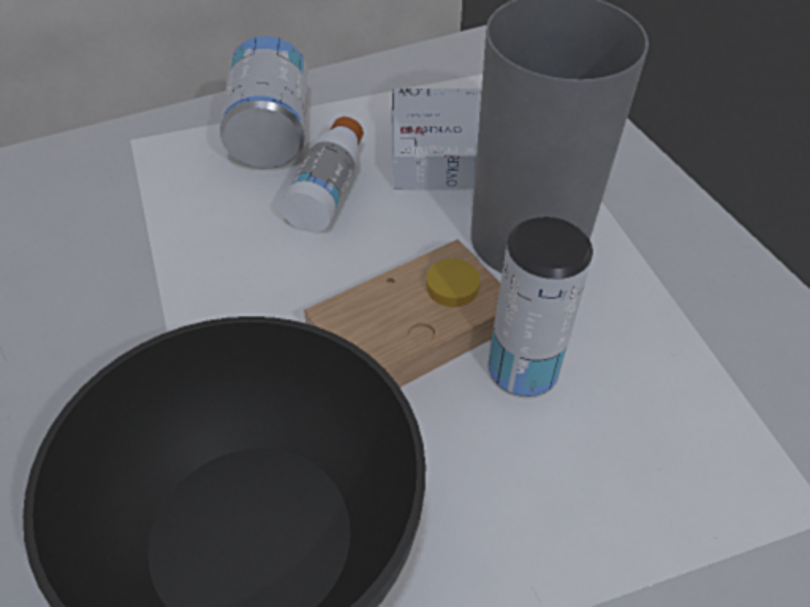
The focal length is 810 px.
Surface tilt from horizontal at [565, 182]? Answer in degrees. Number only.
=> 89
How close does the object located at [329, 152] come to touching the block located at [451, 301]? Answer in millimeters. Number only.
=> 81
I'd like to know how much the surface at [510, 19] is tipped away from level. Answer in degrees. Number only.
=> 89
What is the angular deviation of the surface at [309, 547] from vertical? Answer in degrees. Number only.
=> 90
